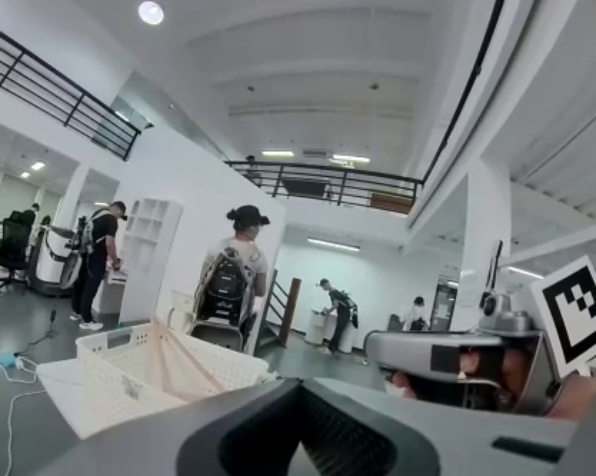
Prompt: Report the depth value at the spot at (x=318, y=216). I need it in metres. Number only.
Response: 4.295

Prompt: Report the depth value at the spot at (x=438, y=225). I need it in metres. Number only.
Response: 2.569

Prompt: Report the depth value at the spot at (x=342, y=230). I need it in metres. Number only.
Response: 4.155

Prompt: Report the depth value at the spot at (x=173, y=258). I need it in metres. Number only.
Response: 2.941

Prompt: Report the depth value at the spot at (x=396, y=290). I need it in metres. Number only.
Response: 4.611

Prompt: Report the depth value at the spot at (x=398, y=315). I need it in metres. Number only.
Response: 4.441

